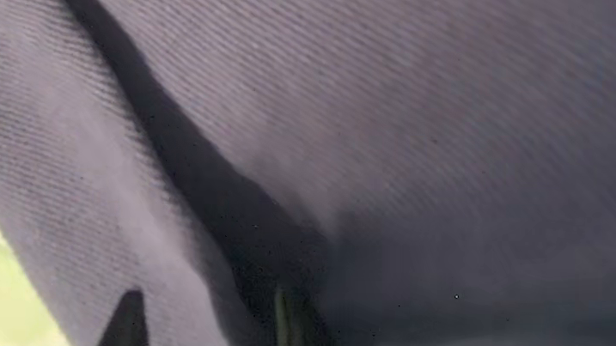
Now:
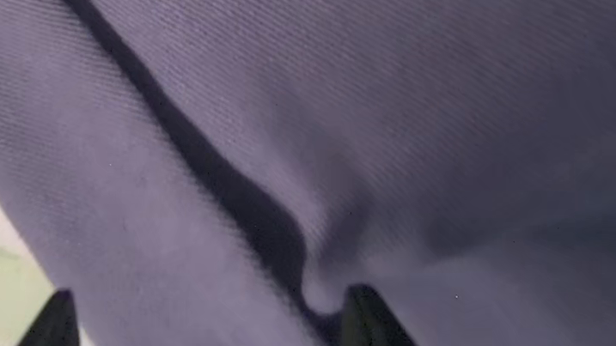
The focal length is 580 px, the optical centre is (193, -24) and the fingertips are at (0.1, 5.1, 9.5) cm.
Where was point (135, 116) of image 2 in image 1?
[107, 106]
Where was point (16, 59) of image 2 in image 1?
out of view
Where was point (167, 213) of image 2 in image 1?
[152, 225]
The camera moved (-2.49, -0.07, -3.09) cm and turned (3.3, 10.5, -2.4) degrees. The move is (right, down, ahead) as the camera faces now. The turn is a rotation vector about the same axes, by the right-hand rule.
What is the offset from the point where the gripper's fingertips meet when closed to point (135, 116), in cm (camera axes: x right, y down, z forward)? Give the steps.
In image 1: (107, 106)
Lens distortion: small
Corrected for the turn = (107, 106) rotated by (-3.3, -10.5, 2.4) degrees = (-15, 142)
Disparity in x = -15 − 135 = -150 px
Pixels from centre = -15 − 193 = -208 px
Depth = (focal length × move right − pixels from centre × move ahead) ÷ disparity = (580 × (-2.49) − (-208) × (-3.09)) ÷ (-150) = (-1444.2 − 642.72) ÷ (-150) = -2086.92 ÷ (-150) = 13.9 cm
Right of the camera ≈ -1.4 cm
Down from the camera ≈ 3.1 cm
From the fingertips = (right, down, depth) − fingertips = (-1.4, 3.1, 13.9) − (0.1, 5.1, 9.5) = (-1.5, -2.0, 4.4) cm
Would the fingertips close on that exact spot? no
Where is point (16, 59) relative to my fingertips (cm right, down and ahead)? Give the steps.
In image 1: out of view, so can't triangulate
Estimated depth ≈ 15.1 cm
Right of the camera ≈ -4.6 cm
Down from the camera ≈ 2.0 cm
From the fingertips = (right, down, depth) − fingertips = (-4.6, 2.0, 15.1) − (0.1, 5.1, 9.5) = (-4.7, -3.1, 5.6) cm
Would the fingertips close on that exact spot? no
